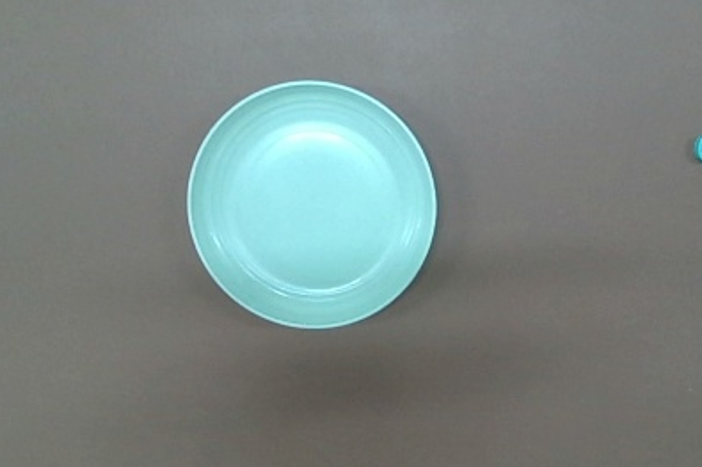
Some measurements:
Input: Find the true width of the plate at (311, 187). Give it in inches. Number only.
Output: 8
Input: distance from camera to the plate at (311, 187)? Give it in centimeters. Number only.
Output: 56
